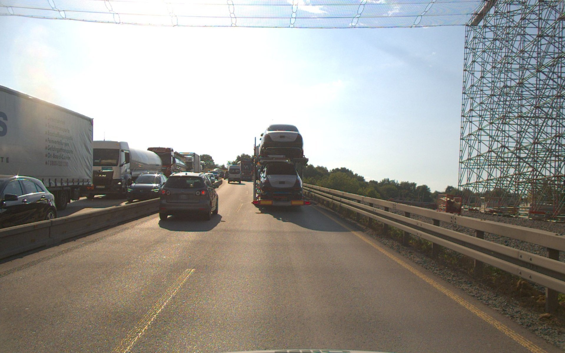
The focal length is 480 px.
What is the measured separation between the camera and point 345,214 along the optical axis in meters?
18.7

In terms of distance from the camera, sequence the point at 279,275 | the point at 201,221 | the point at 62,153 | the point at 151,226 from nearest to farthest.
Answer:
the point at 279,275
the point at 151,226
the point at 201,221
the point at 62,153

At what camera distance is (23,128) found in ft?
52.5

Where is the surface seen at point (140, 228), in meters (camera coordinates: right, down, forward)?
(-4.21, 1.50, 13.68)

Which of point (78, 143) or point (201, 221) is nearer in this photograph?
point (201, 221)

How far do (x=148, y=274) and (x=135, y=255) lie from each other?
1.86 m

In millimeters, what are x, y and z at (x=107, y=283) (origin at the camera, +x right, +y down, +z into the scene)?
(-2497, 1456, 6609)

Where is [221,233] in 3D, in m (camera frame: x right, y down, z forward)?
(-1.79, 1.54, 12.90)

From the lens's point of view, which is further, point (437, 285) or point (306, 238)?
point (306, 238)

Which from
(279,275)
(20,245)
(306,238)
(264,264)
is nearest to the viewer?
(279,275)

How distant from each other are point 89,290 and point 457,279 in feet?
17.7

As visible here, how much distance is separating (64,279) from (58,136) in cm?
1349

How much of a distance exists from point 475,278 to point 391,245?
147 inches

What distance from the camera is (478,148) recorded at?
1483 inches

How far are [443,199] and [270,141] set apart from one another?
431 inches

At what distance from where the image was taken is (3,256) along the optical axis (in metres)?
8.32

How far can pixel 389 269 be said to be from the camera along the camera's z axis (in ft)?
26.9

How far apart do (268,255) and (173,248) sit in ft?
7.14

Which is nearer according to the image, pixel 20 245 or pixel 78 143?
pixel 20 245

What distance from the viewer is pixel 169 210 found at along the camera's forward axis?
1507 centimetres

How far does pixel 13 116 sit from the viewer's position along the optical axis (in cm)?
1535

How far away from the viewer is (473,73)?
40804mm

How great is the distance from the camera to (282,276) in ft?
24.0
